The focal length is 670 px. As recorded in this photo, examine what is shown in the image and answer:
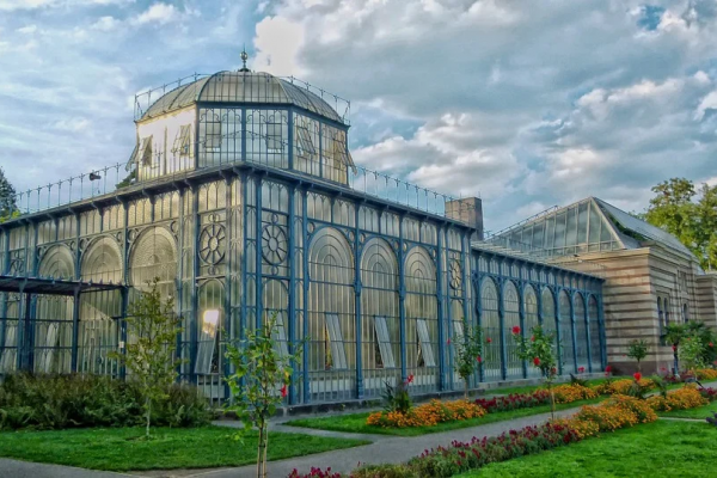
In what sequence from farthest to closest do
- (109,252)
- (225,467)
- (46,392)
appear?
1. (109,252)
2. (46,392)
3. (225,467)

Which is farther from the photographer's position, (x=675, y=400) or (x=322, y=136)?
(x=322, y=136)

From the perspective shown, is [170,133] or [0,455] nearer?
[0,455]

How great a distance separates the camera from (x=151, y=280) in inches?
1133

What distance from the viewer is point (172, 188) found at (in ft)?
94.3

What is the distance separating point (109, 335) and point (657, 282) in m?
46.1

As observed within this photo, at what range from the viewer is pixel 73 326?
3162 cm

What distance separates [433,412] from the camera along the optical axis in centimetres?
2312

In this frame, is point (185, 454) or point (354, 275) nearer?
point (185, 454)

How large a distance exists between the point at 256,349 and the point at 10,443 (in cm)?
1039

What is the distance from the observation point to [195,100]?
32656 millimetres

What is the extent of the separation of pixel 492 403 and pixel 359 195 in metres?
11.0

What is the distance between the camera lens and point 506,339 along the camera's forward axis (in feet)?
148

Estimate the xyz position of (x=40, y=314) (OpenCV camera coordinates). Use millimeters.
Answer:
(-16009, 3814, 33688)

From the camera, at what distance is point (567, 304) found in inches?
2159

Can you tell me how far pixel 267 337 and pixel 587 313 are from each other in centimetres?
5015

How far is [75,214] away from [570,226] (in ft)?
148

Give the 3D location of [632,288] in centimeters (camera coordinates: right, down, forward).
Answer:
(2347, 424, 5734)

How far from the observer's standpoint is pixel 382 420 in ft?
72.0

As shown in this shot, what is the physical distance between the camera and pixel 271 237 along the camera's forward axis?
87.9ft

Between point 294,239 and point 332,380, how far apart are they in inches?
246

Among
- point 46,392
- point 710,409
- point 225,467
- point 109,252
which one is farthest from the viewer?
point 109,252

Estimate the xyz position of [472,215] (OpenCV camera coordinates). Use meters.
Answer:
(9.12, -1.86, 53.56)
